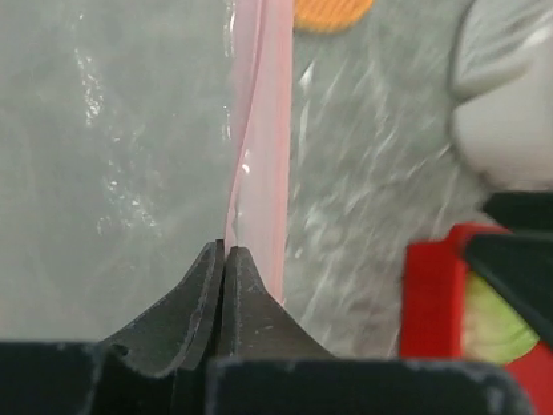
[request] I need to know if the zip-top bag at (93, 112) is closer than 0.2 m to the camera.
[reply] no
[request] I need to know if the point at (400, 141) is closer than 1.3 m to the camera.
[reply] yes
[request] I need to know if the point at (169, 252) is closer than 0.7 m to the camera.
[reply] yes
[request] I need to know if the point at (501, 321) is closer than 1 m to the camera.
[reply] yes
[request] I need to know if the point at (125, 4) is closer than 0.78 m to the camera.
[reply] yes
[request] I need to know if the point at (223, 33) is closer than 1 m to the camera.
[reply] yes
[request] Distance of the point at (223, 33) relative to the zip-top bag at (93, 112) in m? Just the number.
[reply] 0.136
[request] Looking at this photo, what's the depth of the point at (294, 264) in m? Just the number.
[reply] 0.463
